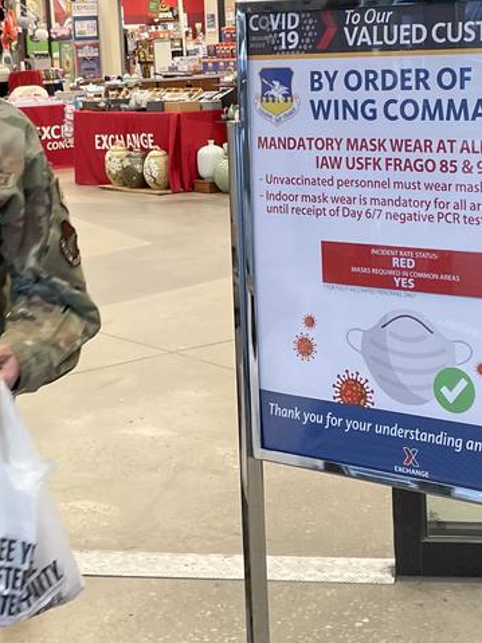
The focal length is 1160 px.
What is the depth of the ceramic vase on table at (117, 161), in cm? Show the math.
Edge pixels: (119, 141), (113, 186)
True span ≈ 38.5 cm
Span in the image = √((119 − 113)² + (186 − 141)²) = 45 px
Depth = focal length × true span ÷ span in the image = 1160 × 38.5 ÷ 45 = 992.4 cm
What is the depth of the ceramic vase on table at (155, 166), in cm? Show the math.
Edge pixels: (155, 147), (155, 190)
True span ≈ 35.7 cm
Span in the image = 190 − 147 = 43 px
Depth = focal length × true span ÷ span in the image = 1160 × 35.7 ÷ 43 = 963.1 cm
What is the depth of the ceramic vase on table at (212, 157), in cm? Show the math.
Edge pixels: (215, 140), (199, 177)
True span ≈ 32.1 cm
Span in the image = √((215 − 199)² + (177 − 140)²) = 40 px
Depth = focal length × true span ÷ span in the image = 1160 × 32.1 ÷ 40 = 930.9 cm
